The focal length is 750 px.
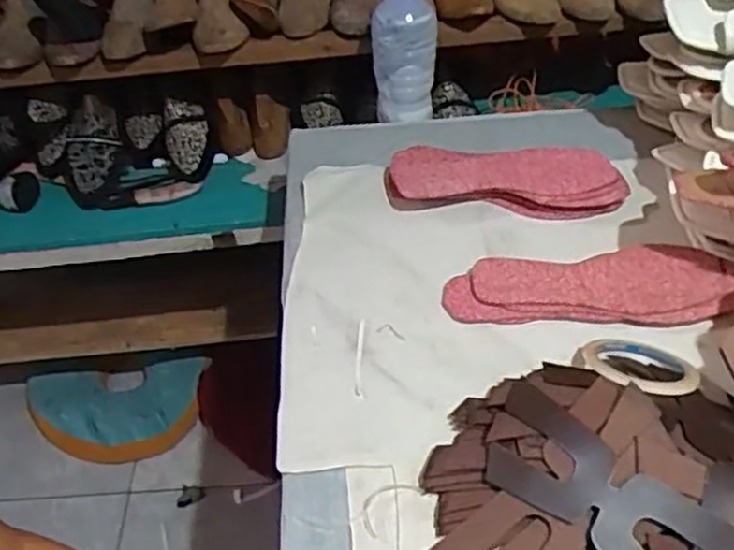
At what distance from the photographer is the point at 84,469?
1.542 m

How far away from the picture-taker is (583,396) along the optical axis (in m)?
0.622

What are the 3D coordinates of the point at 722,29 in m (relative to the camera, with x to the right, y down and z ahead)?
(0.364, -0.252, 0.771)

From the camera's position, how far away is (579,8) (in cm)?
102.0

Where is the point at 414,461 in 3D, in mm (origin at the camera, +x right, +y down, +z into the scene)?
(40, 158, 630)

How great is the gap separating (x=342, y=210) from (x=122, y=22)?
468mm

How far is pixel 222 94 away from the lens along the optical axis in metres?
1.199

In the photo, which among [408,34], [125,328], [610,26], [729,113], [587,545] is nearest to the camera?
[587,545]

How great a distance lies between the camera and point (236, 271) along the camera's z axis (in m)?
1.562

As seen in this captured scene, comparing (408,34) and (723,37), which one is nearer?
(723,37)

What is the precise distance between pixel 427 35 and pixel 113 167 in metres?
0.550

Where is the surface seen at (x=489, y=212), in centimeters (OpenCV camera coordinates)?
(14.2, -7.3, 87.2)

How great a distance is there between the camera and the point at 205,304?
5.299ft

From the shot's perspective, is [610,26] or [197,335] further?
[197,335]

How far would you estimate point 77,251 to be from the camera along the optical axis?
1125mm

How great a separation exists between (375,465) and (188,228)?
0.611 meters

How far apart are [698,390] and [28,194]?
0.984m

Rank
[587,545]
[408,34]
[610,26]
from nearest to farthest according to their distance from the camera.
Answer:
[587,545] → [408,34] → [610,26]

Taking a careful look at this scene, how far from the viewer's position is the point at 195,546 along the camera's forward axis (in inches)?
56.77

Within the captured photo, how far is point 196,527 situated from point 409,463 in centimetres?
97.3

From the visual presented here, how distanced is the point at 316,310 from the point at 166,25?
52.9cm

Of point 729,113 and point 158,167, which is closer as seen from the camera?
point 729,113

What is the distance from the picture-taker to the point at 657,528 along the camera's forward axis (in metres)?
0.559
